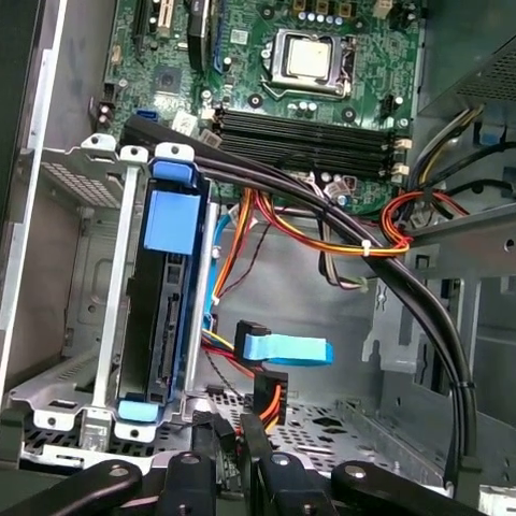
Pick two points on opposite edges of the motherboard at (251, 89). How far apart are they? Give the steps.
True size ~ 24.6 cm
Edge pixels: (107, 70), (414, 111)
Apparent size = sqrt((414 - 107)**2 + (111 - 70)**2) = 310 px
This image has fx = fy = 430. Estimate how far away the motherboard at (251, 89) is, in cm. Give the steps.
Distance from the camera = focal length * true size / apparent size = 430 * 24.6 / 310 = 34.1 cm
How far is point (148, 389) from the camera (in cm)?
18.6
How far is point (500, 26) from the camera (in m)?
0.251
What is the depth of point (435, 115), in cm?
34.1
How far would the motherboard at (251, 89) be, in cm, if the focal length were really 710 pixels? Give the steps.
Distance from the camera = focal length * true size / apparent size = 710 * 24.6 / 310 = 56.3 cm
